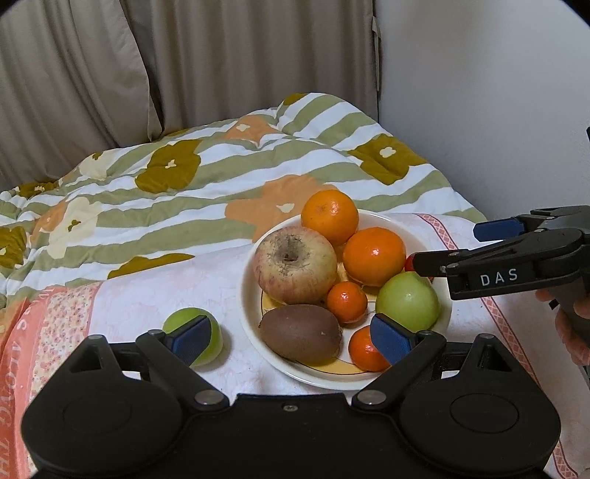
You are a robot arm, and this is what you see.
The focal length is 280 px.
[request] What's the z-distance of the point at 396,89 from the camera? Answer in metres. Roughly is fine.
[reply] 0.99 m
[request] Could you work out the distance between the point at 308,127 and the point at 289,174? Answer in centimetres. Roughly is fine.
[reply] 33 cm
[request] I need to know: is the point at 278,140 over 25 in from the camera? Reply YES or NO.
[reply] YES
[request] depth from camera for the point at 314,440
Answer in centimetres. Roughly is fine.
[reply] 5 cm
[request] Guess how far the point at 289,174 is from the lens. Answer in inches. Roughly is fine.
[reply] 28 in
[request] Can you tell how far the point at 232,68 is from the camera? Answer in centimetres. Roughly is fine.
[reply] 99 cm
